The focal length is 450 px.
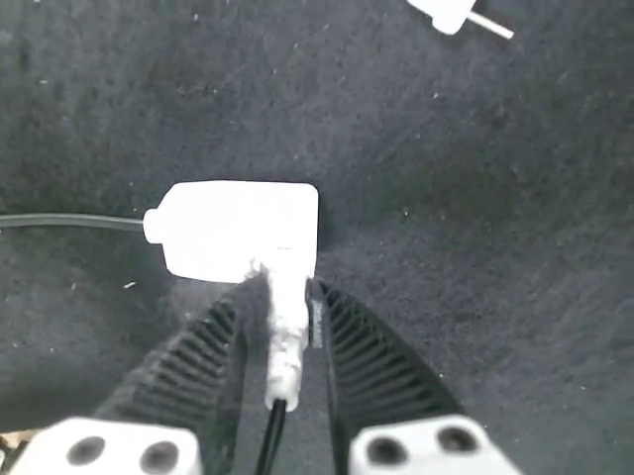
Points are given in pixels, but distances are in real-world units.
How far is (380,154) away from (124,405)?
0.322 feet

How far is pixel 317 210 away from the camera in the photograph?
14.5cm

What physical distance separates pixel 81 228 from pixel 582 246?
0.568 ft

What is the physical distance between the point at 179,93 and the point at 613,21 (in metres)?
0.120

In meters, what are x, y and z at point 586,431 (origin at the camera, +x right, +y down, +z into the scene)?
(0.125, 0.092, 0.205)

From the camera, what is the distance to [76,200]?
0.496 feet

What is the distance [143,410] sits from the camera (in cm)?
7.9

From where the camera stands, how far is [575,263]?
15.9 cm

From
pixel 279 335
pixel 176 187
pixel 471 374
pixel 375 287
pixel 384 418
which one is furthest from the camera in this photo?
pixel 471 374

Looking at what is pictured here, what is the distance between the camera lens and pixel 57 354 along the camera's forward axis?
0.623 ft

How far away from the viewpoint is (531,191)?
145 millimetres

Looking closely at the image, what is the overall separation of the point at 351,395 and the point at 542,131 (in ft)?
0.327

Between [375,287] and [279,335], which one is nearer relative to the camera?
[279,335]

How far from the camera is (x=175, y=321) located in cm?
17.8

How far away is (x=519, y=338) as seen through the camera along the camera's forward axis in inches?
7.00

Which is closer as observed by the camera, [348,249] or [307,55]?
[307,55]

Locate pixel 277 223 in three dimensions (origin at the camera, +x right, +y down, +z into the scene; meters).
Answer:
(-0.010, -0.002, 0.137)

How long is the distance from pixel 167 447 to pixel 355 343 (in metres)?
0.045

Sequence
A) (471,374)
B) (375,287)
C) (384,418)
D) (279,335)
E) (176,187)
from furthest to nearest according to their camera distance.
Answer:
(471,374) > (375,287) > (176,187) > (279,335) > (384,418)

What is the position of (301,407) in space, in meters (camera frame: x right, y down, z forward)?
(-0.005, 0.079, 0.203)

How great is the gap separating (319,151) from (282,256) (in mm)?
35

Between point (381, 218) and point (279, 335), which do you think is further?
point (381, 218)

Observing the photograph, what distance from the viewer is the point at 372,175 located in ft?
0.471
